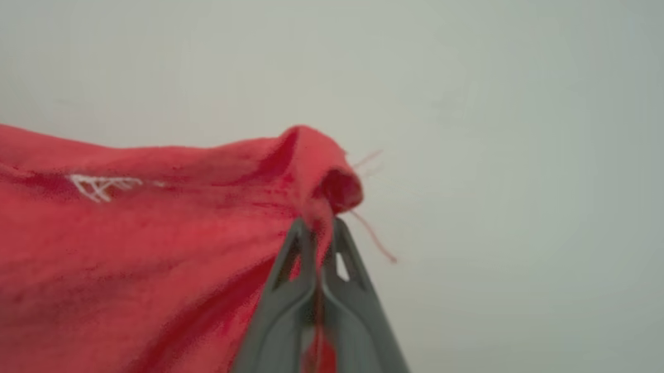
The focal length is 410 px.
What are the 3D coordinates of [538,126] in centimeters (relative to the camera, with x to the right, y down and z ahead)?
(14.2, -4.2, 28.6)

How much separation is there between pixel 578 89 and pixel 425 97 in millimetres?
100

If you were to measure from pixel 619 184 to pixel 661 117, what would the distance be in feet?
0.16

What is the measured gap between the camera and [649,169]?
0.28 m

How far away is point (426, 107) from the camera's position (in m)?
0.29

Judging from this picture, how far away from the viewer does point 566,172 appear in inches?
11.35

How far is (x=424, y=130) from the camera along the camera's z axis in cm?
29.7

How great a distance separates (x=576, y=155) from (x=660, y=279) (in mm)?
112

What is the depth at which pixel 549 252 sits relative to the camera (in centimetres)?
29.9

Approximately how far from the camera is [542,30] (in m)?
0.27

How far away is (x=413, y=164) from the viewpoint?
0.996 feet

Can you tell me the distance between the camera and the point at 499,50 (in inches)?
11.06

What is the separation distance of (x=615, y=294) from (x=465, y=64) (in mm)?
200

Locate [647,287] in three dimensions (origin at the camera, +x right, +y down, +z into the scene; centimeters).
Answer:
(22.8, 7.3, 29.3)

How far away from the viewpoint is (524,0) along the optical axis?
0.27 m

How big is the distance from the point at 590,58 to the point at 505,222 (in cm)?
12.2

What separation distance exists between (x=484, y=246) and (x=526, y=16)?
0.16 metres

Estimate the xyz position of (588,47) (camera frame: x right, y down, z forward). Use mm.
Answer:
(167, -91, 272)
